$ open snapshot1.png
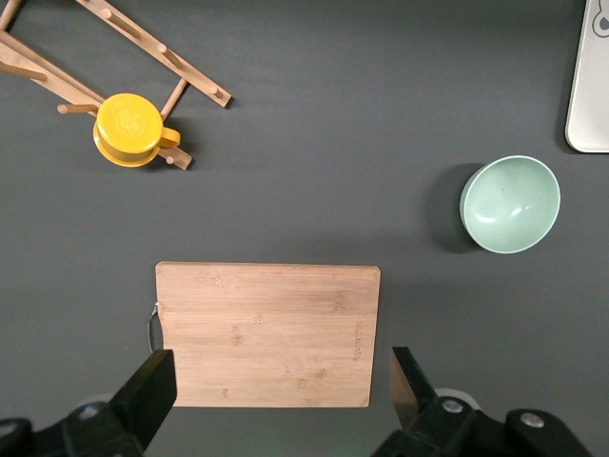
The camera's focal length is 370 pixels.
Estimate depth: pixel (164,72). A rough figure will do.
About 0.49 m.

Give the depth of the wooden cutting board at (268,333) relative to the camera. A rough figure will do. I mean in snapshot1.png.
About 0.57 m.

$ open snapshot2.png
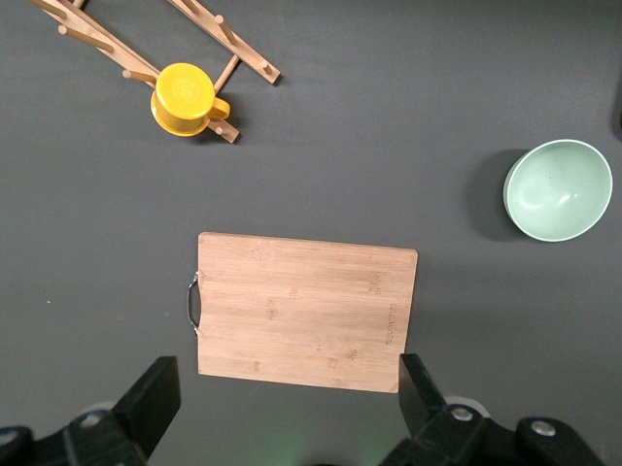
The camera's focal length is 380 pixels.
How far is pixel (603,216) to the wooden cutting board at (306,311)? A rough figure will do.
About 0.46 m.

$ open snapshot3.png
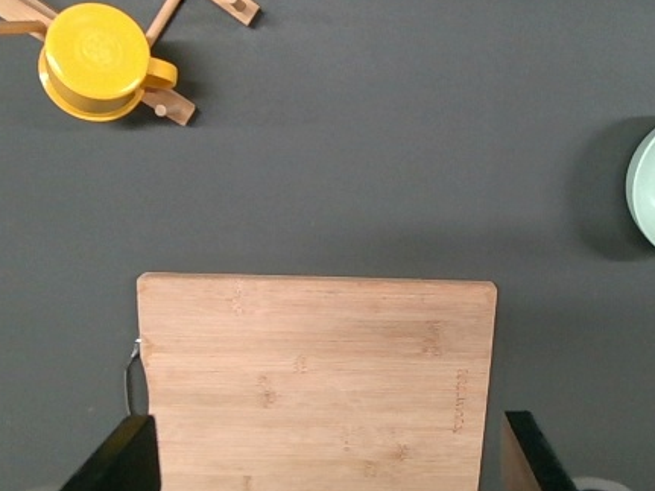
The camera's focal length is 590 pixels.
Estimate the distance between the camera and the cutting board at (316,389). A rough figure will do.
About 0.57 m.

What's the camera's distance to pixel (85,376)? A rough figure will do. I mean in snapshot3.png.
About 0.59 m.

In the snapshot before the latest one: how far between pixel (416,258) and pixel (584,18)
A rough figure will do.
About 0.39 m.

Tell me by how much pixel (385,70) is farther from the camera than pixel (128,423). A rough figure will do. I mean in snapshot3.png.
About 0.36 m.

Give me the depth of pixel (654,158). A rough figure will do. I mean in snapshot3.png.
About 0.51 m.

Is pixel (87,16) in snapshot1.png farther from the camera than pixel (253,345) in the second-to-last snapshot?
No.

